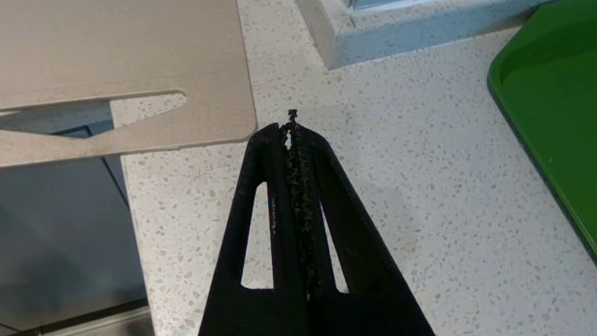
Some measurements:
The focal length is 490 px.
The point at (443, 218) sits 34.9 centimeters from the camera.
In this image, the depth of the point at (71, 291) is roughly 83.1 centimeters.
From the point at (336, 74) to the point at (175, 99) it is 12.9 centimeters.
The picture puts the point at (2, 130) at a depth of 35.5 centimeters.
